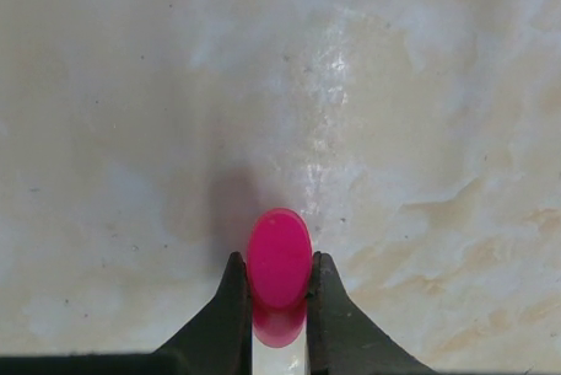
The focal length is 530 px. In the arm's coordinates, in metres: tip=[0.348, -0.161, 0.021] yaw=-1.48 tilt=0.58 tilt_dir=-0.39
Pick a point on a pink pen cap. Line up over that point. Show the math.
Pink pen cap: pixel (278, 256)
Spot straight below the gripper: (279, 255)
Error right in the image ≈ -0.008 m
Error up in the image ≈ 0.014 m
Image right, in the arm's axes = (cos(yaw), sin(yaw)) = (cos(-1.48), sin(-1.48)) = (0.091, -0.996)
Image up, in the arm's axes = (-sin(yaw), cos(yaw)) = (0.996, 0.091)
Move = error right × image right + error up × image up = -0.008 × (0.091, -0.996) + 0.014 × (0.996, 0.091) = (0.013, 0.009) m
Goal = tip + move = (0.348, -0.161) + (0.013, 0.009) = (0.361, -0.152) m
Length of the move = √(0.013² + 0.009²) = 0.016 m
Lined up already (within 0.02 m)? 0.016 < 0.02, so yes
